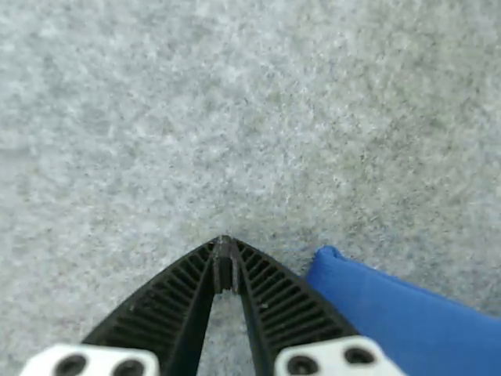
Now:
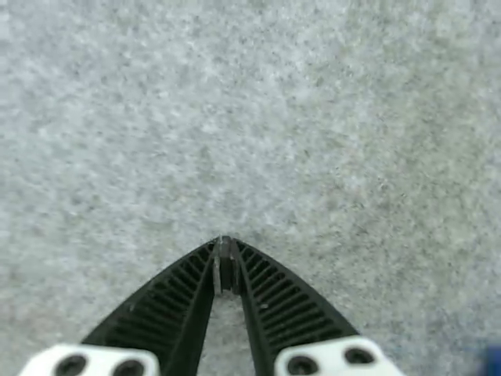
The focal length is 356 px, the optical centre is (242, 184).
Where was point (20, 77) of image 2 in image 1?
out of view
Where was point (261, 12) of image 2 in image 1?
out of view
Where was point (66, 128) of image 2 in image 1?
out of view
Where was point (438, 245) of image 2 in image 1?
[345, 136]
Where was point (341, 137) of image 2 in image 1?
[209, 21]
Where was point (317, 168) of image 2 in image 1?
[186, 63]
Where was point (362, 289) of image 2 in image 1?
[261, 196]
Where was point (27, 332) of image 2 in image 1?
out of view
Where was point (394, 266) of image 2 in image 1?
[295, 167]
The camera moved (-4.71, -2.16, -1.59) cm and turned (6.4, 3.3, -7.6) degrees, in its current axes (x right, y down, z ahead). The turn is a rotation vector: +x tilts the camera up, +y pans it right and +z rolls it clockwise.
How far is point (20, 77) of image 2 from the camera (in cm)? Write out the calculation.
Match in image 1: out of view, so can't triangulate
Depth ≈ 11.6 cm
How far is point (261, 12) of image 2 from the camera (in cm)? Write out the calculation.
Match in image 1: out of view, so can't triangulate
Depth ≈ 12.3 cm
